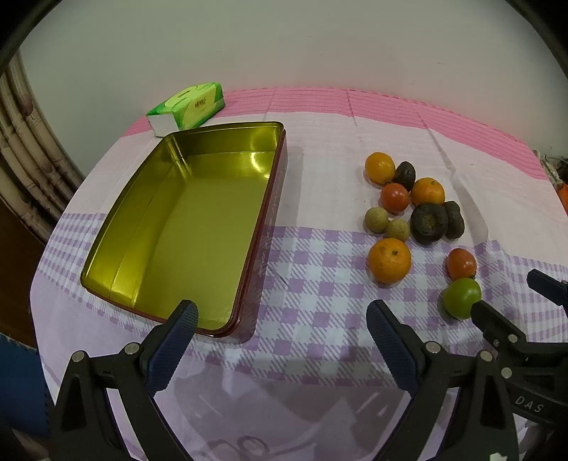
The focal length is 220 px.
The spot at <159, 378> has a depth from the camera of 6.2 cm.
The spot at <233, 172> has a depth from the camera of 26.3 cm.
The spot at <127, 293> has a depth from the camera of 18.7 cm.
The spot at <277, 304> has a depth from the camera of 17.4 cm.
